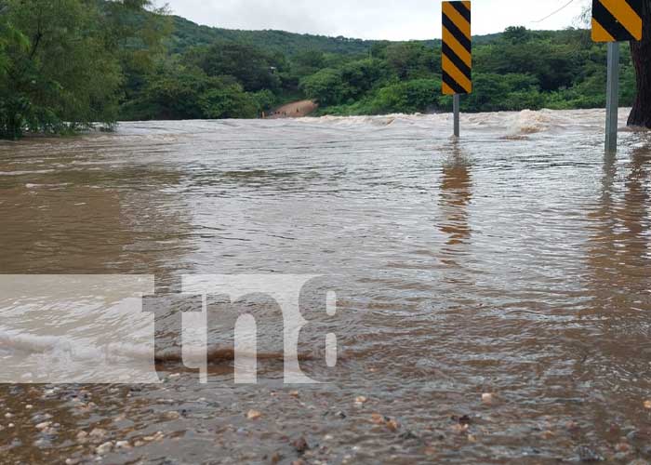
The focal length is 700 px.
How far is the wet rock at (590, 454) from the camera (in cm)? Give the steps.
Edges: (578, 458), (602, 458)
Actual size ≈ 4.0 cm
Size in pixels = 602 − 578 = 24 px
Depth = focal length × actual size / size in pixels = 700 × 4.0 / 24 = 116.7 cm
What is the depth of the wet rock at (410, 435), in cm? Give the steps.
Edges: (398, 436), (418, 436)
Actual size ≈ 3.6 cm
Size in pixels = 418 − 398 = 20 px
Depth = focal length × actual size / size in pixels = 700 × 3.6 / 20 = 126.0 cm
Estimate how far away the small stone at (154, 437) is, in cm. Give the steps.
Edges: (144, 441), (164, 433)
Actual size ≈ 3.9 cm
Size in pixels = √((164 − 144)² + (441 − 433)²) = 22 px
Depth = focal length × actual size / size in pixels = 700 × 3.9 / 22 = 124.1 cm
